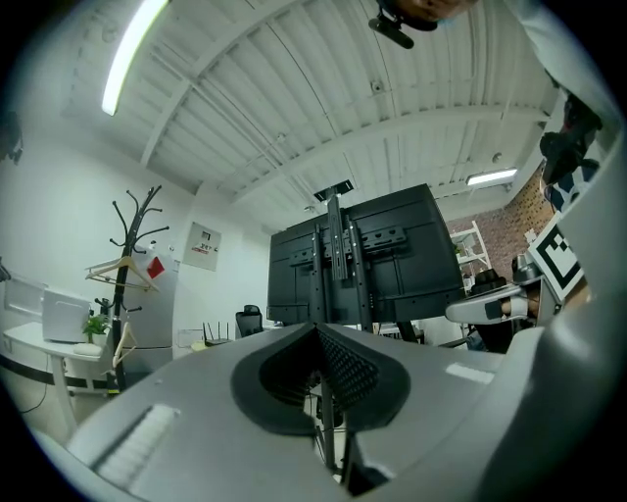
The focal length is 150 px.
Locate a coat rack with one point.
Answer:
(127, 252)

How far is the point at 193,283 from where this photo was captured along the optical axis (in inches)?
60.53

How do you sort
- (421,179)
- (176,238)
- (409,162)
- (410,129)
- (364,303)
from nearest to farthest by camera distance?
(364,303) < (410,129) < (176,238) < (409,162) < (421,179)

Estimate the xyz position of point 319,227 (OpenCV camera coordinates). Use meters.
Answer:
(0.043, -0.155, 0.948)

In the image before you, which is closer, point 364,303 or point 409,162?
point 364,303

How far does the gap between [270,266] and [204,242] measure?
137.7cm

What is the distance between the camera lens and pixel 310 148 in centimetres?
167.4

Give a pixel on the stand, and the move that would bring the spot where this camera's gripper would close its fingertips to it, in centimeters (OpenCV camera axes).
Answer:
[337, 256], offset (11.6, -3.0, 63.7)

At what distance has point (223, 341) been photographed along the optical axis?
1183 millimetres

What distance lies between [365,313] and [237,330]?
2.078m

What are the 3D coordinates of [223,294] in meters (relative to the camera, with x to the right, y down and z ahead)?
(-1.275, 0.612, 1.887)

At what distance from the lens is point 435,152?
5.137ft

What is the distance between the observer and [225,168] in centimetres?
181.1

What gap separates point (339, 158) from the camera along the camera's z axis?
6.002ft

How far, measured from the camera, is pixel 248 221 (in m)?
2.690

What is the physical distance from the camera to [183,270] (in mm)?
1467

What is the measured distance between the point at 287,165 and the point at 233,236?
1.418 m

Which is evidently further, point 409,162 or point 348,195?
point 348,195

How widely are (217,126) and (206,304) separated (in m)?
2.183
